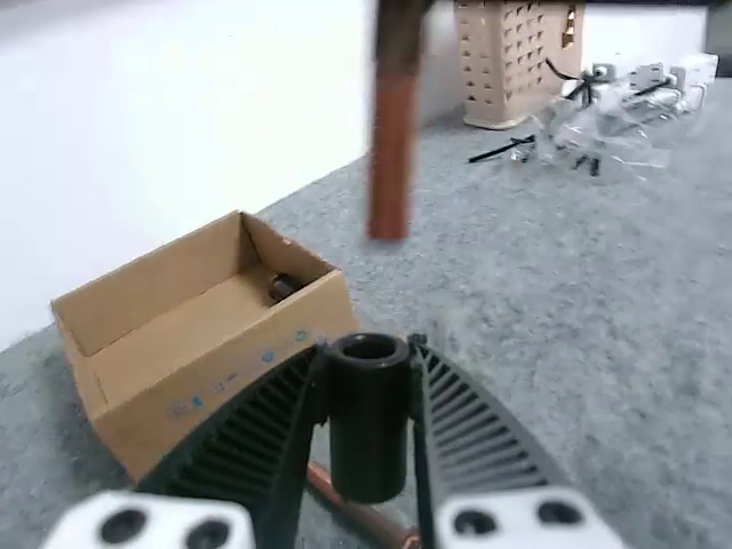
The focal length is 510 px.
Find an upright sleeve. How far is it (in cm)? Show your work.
Pixel: (368, 435)
Opposite edges: (370, 333), (370, 503)
Apparent size = 503 − 333 = 170 px
Physical size ≈ 4.1 cm
Distance = focal length × physical size / apparent size = 510 × 4.1 / 170 = 12.3 cm
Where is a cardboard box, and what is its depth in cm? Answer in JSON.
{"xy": [219, 379], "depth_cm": 28.0}
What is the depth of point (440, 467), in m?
0.087
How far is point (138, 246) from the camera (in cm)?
46.8
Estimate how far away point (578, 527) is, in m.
0.072
